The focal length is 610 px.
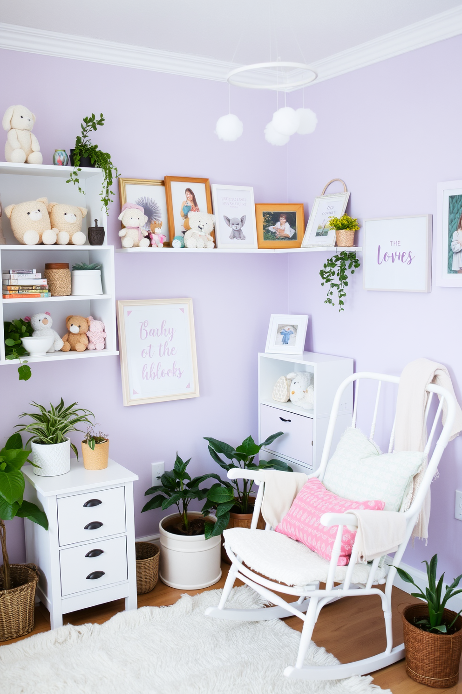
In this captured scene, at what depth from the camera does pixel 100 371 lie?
2.85 m

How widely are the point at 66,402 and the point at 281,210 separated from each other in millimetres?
1454

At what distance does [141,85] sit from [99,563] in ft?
6.93

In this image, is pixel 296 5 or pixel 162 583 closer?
pixel 296 5

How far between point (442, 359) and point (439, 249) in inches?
17.8

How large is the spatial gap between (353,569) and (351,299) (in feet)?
4.47

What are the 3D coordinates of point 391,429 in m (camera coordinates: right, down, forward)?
(0.72, 0.37, 2.71)

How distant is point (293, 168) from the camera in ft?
10.7

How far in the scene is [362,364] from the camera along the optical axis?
9.65 ft

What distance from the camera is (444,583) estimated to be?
8.52 ft

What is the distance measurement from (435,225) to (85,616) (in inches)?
85.4

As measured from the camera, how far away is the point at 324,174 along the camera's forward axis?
3.07 m

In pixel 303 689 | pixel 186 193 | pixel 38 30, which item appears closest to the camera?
pixel 303 689

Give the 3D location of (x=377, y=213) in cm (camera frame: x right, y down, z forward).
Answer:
(67, -61, 279)

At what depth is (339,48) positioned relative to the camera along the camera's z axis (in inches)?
109

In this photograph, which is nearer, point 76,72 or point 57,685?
point 57,685

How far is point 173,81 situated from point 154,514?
2.12 metres

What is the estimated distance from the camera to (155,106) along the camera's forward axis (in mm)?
2863

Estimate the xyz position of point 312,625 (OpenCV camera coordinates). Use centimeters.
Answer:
(26, 88, 191)

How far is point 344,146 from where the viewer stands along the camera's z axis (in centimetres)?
293

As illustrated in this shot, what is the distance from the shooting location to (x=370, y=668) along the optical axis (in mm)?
2092

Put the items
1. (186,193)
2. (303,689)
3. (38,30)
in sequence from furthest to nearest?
1. (186,193)
2. (38,30)
3. (303,689)

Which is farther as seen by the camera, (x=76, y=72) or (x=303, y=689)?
(x=76, y=72)
